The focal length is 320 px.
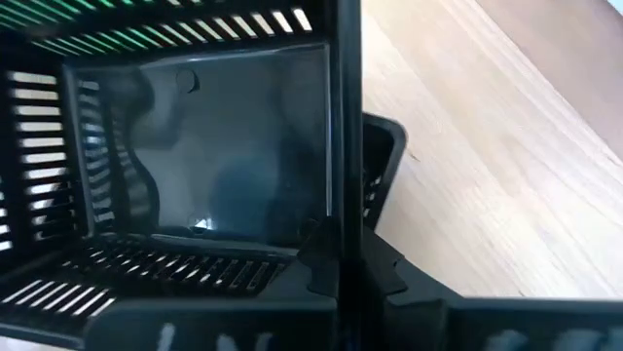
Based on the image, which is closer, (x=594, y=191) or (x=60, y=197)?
(x=594, y=191)

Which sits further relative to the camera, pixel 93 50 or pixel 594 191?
pixel 93 50

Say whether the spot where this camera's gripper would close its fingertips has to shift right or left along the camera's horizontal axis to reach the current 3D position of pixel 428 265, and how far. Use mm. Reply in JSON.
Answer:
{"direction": "right", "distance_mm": 45}

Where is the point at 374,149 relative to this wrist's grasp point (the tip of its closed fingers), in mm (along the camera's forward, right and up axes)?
(46, 20, 31)

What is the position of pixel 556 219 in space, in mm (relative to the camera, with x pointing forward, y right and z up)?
(136, 106, -19)

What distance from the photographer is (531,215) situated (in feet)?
0.457

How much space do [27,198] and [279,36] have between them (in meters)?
0.167

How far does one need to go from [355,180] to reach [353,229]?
12mm

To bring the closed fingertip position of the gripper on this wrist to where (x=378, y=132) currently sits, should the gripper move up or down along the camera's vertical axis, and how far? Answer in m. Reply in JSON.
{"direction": "up", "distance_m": 0.040}

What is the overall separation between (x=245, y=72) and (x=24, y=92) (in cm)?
12.7

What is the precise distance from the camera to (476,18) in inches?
6.17

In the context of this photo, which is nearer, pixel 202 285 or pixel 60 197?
pixel 202 285

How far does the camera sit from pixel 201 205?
179 mm

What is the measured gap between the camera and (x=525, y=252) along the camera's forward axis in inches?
5.45

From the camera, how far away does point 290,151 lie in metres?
0.161

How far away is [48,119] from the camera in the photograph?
0.184m

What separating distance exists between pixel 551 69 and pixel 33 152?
0.274 metres

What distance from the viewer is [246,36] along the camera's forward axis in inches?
6.21

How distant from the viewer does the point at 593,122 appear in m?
0.137

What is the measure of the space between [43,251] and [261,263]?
0.428ft

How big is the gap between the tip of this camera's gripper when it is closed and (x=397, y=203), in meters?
0.059

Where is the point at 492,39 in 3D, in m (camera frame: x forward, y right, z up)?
(0.153, 0.088, 0.067)

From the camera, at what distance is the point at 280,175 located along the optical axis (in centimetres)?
16.3

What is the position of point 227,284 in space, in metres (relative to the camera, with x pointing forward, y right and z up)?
(0.150, -0.041, -0.052)

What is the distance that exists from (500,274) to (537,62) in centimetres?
9.9
